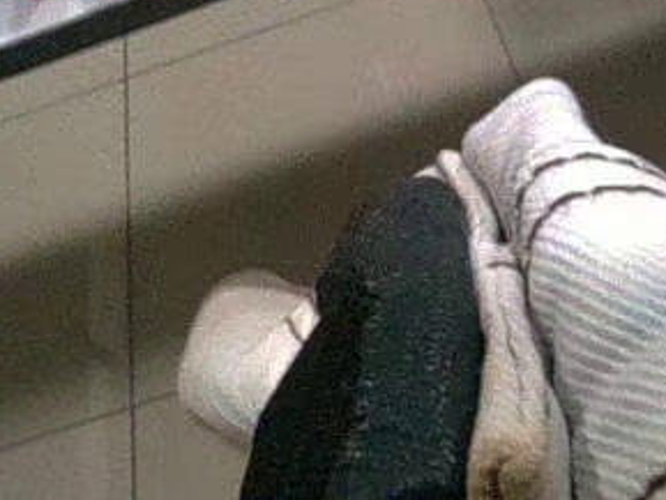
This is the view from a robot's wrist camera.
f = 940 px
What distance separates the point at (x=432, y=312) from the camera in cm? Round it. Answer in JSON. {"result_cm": 7}
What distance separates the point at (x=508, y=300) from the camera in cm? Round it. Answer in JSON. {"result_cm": 7}
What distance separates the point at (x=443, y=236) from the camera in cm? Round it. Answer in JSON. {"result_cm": 8}
